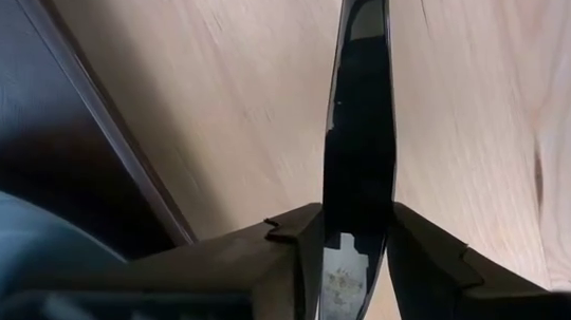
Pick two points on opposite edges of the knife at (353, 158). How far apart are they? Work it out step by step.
Physical size ≈ 2.0 cm
Edges: (323, 157), (394, 161)
Apparent size = √((394 - 323)² + (161 - 157)²) = 71 px
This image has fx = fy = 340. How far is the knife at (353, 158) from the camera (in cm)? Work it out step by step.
Distance = focal length × physical size / apparent size = 340 × 2.0 / 71 = 9.6 cm
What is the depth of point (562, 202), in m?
0.14
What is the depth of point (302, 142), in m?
0.15
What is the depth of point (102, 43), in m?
0.14
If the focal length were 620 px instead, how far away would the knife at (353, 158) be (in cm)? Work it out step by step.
Distance = focal length × physical size / apparent size = 620 × 2.0 / 71 = 17.5 cm
